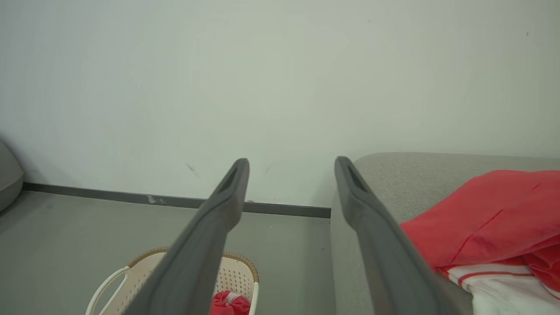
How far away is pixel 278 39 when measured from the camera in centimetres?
46.5

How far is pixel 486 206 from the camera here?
199 millimetres

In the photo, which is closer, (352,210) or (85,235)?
(352,210)

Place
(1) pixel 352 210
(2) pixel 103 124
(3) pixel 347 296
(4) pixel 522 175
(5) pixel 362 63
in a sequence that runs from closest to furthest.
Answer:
(1) pixel 352 210 < (4) pixel 522 175 < (3) pixel 347 296 < (5) pixel 362 63 < (2) pixel 103 124

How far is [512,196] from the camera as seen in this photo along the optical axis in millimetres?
186

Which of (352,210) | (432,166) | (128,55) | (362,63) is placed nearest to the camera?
(352,210)

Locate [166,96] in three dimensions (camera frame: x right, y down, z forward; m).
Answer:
(-0.305, -0.160, 0.574)

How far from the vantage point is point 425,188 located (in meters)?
0.332

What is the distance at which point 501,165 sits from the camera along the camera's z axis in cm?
37.4

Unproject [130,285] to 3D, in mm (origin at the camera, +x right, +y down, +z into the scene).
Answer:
(-309, 266, 429)

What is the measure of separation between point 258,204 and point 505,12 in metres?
0.743

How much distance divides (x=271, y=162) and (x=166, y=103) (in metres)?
0.331

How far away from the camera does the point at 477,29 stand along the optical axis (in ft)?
1.314

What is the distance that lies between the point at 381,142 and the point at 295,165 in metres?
0.236

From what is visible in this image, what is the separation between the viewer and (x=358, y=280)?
0.288 m

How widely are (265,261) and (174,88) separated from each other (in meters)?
0.528

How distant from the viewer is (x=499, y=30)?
39.3 cm

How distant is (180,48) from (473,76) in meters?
0.654

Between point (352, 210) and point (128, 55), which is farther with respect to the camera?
point (128, 55)

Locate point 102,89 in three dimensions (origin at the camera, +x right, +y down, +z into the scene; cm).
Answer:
(-50.5, -18.7, 59.3)

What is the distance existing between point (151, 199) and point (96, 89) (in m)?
0.404

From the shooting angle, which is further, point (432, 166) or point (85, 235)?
point (85, 235)

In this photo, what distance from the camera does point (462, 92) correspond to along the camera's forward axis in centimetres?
46.5
